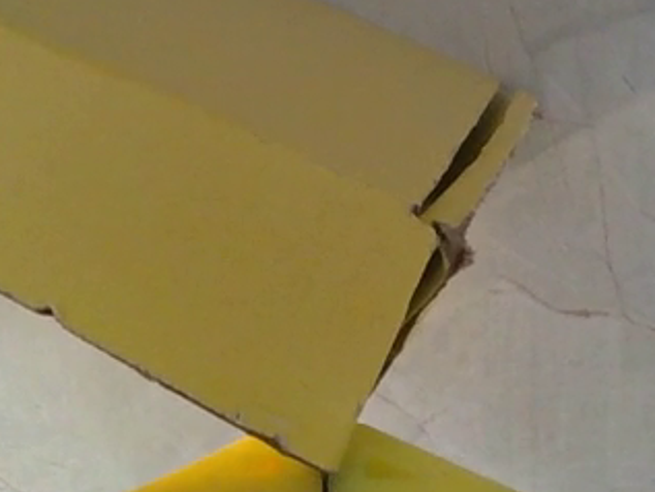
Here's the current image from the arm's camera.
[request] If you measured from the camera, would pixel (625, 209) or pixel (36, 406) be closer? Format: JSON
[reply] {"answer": "pixel (625, 209)"}
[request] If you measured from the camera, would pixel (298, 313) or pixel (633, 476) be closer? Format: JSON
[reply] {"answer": "pixel (298, 313)"}
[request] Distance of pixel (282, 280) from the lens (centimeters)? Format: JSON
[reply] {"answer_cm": 9.1}
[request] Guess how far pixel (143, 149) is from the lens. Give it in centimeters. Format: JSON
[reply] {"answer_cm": 10.0}
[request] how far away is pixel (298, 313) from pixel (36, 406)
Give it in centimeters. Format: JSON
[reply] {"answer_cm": 21.4}
